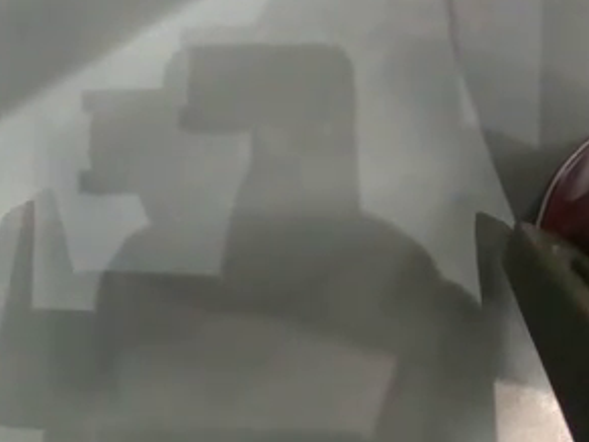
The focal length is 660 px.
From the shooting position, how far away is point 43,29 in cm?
15.7

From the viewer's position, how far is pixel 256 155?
0.148 m

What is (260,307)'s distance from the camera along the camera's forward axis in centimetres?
13.9

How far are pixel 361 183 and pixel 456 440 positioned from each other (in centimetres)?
5.6

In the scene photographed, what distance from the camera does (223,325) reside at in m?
0.138

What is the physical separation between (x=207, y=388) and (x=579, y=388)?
68mm

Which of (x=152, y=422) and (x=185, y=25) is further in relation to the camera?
(x=185, y=25)

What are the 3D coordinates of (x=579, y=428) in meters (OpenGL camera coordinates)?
(0.044, -0.033, -0.108)

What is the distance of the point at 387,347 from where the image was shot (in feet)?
0.448

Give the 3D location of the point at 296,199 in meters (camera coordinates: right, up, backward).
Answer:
(0.000, 0.004, -0.145)

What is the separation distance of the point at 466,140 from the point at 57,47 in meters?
0.096

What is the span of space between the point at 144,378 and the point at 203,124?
0.058 metres

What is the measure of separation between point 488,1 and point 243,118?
6.0 centimetres

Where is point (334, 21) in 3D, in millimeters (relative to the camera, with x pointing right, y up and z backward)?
(8, 45, -157)

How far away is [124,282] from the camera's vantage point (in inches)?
5.50

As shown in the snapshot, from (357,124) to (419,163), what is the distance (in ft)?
0.052

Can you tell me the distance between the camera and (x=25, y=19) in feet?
0.517

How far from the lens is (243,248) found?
142 millimetres

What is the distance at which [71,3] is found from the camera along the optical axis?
6.26 inches
